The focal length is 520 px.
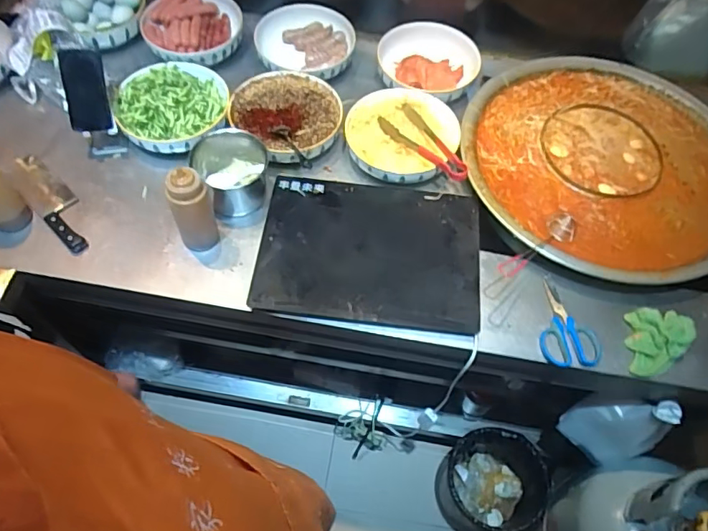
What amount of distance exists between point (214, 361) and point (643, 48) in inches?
50.93

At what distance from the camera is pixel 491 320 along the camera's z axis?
0.909m

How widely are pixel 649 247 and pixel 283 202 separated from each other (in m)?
0.682

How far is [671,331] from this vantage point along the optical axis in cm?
88.2

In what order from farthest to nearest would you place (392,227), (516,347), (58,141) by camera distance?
(58,141)
(392,227)
(516,347)

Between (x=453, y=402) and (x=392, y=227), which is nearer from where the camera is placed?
(x=392, y=227)

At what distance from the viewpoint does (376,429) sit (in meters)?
1.431

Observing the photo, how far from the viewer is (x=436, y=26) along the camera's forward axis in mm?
1237

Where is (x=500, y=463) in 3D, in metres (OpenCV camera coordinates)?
(0.400, 0.542, 1.398)

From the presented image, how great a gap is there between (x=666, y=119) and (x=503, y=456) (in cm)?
91.4

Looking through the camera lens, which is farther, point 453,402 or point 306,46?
point 453,402

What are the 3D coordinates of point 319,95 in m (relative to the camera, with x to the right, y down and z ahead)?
(-0.072, -0.353, 1.104)

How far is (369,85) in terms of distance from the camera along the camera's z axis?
4.012 feet

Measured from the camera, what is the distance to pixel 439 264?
946 millimetres

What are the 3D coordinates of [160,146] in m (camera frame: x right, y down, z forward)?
(-0.375, -0.229, 1.017)

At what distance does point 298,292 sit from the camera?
0.898m

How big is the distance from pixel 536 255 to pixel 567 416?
43.8 centimetres

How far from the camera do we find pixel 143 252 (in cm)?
94.4

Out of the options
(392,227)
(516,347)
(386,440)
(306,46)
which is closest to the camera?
(516,347)

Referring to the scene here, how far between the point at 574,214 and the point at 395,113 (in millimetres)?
408

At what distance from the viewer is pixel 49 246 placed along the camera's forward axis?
0.956 m

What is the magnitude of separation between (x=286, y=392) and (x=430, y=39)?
95.7cm

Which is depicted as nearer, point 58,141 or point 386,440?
point 58,141
